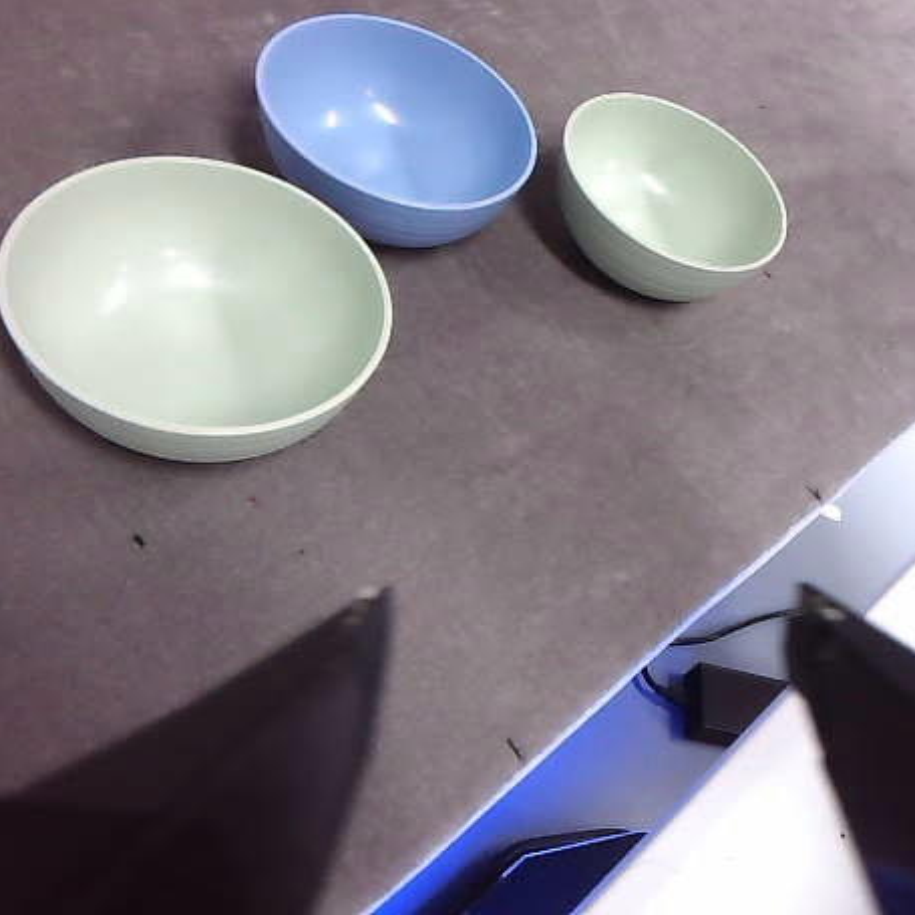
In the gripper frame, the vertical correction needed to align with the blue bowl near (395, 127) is 0.053 m up.
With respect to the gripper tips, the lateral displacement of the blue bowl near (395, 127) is 0.109 m to the left.
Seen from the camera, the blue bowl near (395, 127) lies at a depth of 0.508 m.
